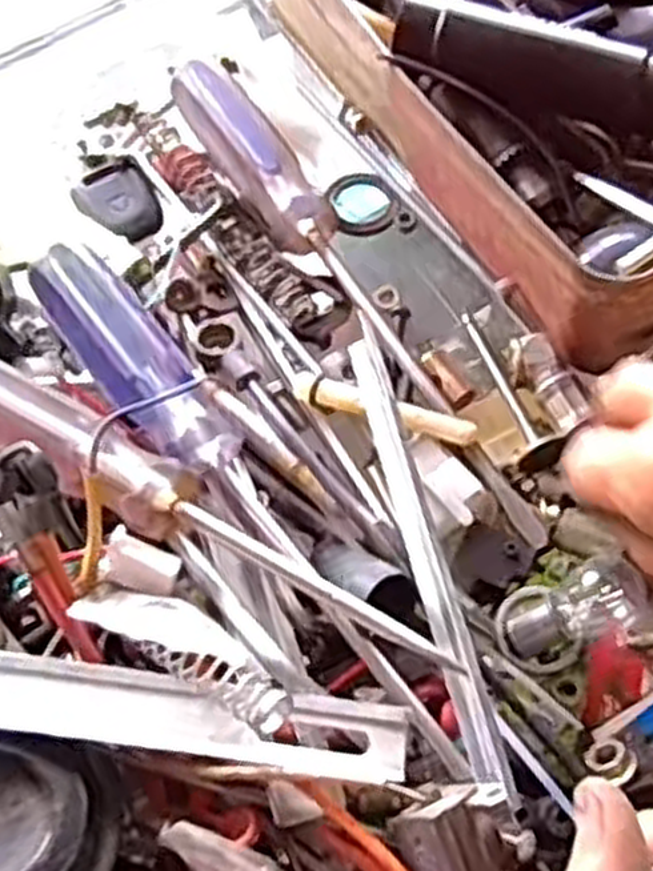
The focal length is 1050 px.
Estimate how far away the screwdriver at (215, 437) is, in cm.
32.2
